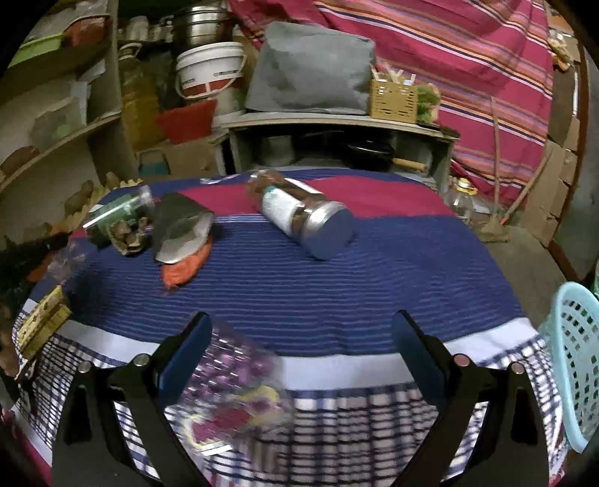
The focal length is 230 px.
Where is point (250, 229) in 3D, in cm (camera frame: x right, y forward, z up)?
(-6.1, 27.8, 2.1)

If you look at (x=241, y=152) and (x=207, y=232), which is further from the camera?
(x=241, y=152)

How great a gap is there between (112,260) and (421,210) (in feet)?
1.441

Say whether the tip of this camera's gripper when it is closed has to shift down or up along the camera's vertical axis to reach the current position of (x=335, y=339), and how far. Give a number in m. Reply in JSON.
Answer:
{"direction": "down", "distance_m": 0.034}

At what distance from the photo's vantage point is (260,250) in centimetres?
25.0

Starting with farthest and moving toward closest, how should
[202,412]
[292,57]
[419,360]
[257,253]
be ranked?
[292,57]
[257,253]
[202,412]
[419,360]

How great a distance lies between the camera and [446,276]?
196 millimetres

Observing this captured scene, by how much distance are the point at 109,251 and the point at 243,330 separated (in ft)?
0.870

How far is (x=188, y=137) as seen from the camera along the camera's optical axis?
650 mm

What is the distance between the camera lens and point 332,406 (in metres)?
0.123

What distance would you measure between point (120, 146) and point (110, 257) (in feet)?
1.938

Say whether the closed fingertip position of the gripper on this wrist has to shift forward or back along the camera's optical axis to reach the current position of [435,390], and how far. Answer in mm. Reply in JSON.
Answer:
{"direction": "back", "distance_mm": 68}

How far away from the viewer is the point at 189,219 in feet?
0.727

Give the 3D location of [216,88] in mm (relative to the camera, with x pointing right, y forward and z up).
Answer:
(-328, 704, 615)

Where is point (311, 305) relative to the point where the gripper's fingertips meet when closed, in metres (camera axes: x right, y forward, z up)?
(0.008, 0.061, -0.013)

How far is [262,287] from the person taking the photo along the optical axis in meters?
0.208

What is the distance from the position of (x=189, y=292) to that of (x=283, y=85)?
0.779 metres

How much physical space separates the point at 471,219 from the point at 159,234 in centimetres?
140.6

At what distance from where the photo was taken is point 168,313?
0.185 metres

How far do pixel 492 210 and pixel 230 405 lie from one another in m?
1.517

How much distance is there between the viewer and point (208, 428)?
0.105m

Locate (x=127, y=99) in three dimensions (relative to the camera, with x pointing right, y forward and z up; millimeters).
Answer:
(-630, 532, 534)

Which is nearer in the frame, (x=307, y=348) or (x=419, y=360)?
(x=419, y=360)

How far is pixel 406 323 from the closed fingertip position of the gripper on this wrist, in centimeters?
5.9

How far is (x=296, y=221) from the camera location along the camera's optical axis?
0.723 ft

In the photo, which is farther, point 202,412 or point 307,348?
point 307,348

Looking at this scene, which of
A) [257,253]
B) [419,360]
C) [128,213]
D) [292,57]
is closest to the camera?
[419,360]
